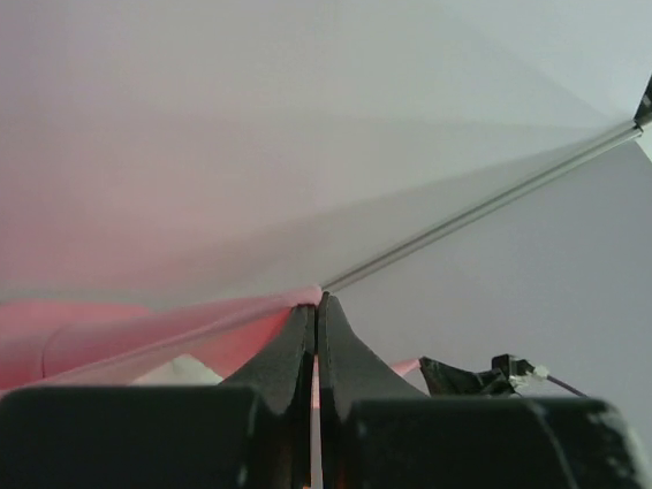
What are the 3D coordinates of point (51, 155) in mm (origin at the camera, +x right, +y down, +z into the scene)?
(-249, -80, 402)

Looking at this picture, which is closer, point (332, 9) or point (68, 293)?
point (332, 9)

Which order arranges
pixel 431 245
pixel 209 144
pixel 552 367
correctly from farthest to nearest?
1. pixel 431 245
2. pixel 552 367
3. pixel 209 144

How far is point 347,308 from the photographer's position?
1.06m

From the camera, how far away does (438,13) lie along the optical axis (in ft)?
1.38

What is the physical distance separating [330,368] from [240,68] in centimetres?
36.5

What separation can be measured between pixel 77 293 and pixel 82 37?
0.47 m

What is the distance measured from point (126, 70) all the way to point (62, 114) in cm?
6.8

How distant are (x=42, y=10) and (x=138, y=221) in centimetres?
29.9

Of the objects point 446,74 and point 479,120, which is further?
point 479,120

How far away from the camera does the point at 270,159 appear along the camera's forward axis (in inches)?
21.21

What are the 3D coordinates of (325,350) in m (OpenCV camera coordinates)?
(0.000, 0.022, 0.094)

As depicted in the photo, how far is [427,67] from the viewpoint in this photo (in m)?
0.49

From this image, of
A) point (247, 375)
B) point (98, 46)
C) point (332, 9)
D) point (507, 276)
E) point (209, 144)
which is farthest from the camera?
point (507, 276)

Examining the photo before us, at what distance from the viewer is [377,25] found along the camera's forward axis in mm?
407

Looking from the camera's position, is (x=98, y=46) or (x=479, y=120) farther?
(x=479, y=120)

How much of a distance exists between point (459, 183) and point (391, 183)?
0.17 m

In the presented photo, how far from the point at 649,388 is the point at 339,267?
629 millimetres

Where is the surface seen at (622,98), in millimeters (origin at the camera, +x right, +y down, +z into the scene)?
(489, -241, 740)

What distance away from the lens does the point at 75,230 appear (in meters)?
0.52

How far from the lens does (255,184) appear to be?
576 mm

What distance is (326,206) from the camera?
2.341 ft

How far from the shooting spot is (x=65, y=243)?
21.23 inches
